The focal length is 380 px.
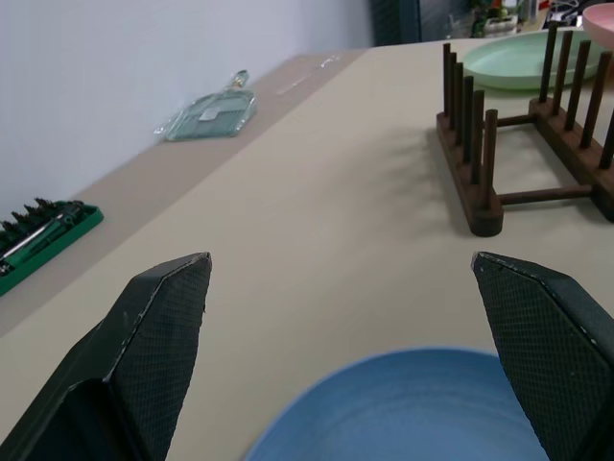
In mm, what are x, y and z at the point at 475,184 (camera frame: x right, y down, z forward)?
(139, -40, 306)

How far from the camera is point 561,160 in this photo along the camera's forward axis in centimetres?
33.6

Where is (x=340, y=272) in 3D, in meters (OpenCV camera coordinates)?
(0.026, 0.029, 0.284)

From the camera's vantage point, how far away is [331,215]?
0.346 meters

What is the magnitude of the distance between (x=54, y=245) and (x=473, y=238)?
0.422m

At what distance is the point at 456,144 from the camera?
14.36 inches

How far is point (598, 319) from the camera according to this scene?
0.065 m

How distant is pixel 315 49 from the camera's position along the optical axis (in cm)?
96.1

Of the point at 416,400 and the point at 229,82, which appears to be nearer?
the point at 416,400

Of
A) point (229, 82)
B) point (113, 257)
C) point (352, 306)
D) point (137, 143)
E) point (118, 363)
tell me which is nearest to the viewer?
point (118, 363)

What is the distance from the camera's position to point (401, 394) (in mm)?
188

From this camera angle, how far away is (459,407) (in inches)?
7.03

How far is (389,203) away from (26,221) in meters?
0.423

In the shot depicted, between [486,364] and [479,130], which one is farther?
[479,130]

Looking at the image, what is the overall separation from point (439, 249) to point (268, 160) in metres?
0.266

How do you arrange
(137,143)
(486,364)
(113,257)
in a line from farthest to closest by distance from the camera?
(137,143) > (113,257) > (486,364)

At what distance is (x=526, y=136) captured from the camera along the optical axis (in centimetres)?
38.4

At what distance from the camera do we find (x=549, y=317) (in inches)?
2.80

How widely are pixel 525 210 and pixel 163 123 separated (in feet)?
1.868

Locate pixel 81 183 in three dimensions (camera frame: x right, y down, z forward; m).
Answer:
(-0.323, -0.073, 0.542)

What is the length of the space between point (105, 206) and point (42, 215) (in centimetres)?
6.9

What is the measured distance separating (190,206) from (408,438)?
336 mm

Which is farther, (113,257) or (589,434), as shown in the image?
(113,257)
